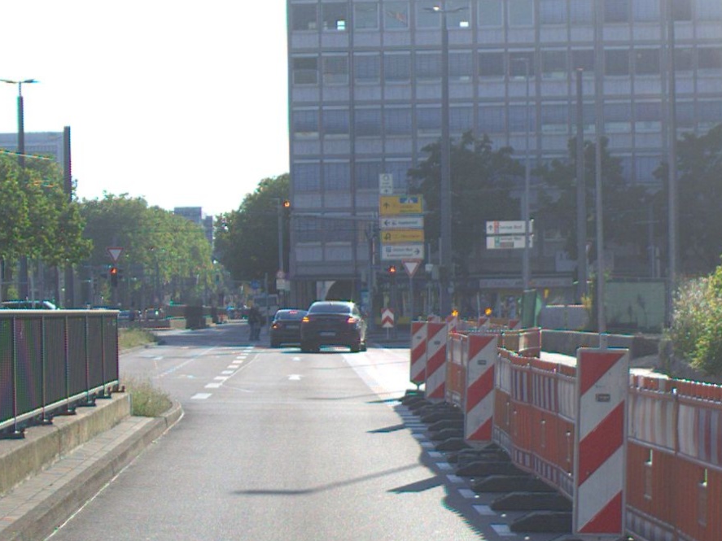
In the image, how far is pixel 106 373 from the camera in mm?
29040

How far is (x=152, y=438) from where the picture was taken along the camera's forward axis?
92.7 ft

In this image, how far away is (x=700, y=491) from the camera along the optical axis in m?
15.0

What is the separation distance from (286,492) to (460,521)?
2.83 meters

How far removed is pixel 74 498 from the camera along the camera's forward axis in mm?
19581

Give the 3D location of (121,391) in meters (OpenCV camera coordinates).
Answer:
(-2.74, 1.38, 31.95)

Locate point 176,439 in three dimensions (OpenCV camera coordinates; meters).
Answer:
(-2.05, 1.87, 30.88)

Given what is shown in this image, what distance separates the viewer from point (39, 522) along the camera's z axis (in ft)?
56.5

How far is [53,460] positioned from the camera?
21.7m

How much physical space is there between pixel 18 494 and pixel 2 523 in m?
1.87

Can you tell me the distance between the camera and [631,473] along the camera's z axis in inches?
613

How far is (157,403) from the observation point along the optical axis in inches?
1366

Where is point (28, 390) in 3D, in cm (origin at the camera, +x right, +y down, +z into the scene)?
(-260, 93, 2180)

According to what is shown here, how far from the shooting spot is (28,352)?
853 inches
